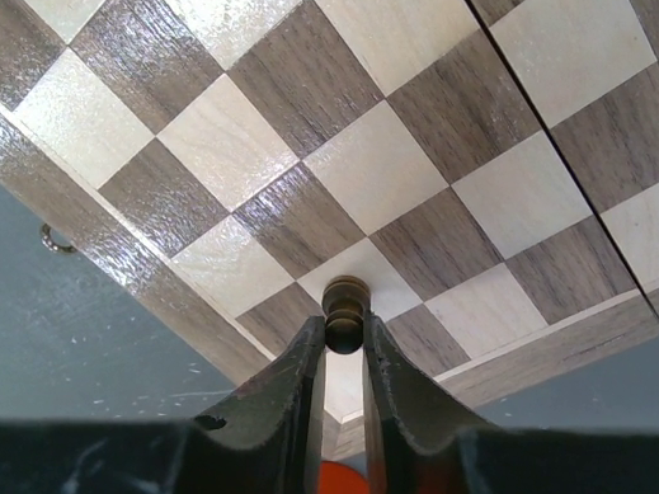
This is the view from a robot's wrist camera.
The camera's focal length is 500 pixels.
Query: Depth comparison between the spot at (602, 45) and the spot at (385, 240): which is farther?
Result: spot at (385, 240)
Query: Where along the depth axis is the small dark brown wooden pawn located at (344, 296), counting from the camera? Report lengths in m.
Result: 0.155
Query: What depth does the camera see the spot at (356, 210) at? Report lengths in m.
Result: 0.148
Query: Between the spot at (564, 401) and the spot at (594, 6), what's closest to the camera?
Result: spot at (594, 6)
Query: Quick one: depth of the spot at (183, 139)? Report lengths in m.
Result: 0.145
Query: Measure how far the spot at (602, 45) and the small dark brown wooden pawn located at (344, 296) are from each other. Report lengths in m.
Result: 0.096
